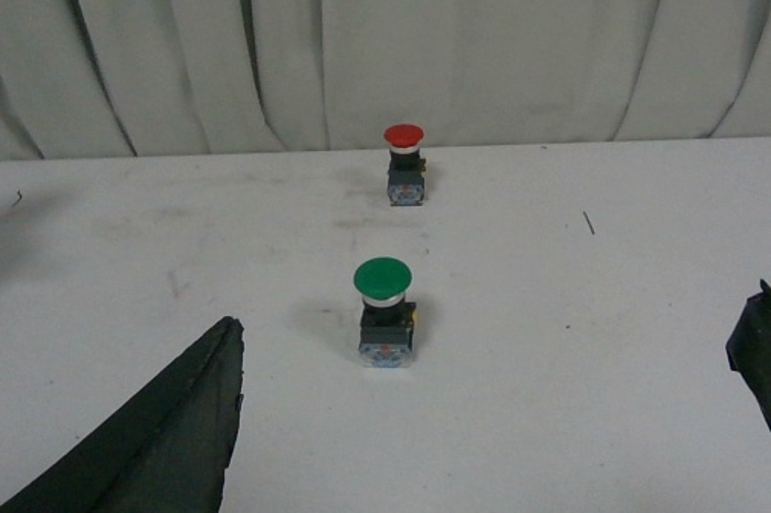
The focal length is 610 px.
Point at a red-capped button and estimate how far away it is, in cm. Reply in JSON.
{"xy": [402, 136], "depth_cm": 57.5}
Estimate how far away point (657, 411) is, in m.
0.396
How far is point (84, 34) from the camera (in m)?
0.623
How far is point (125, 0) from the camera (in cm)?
59.2
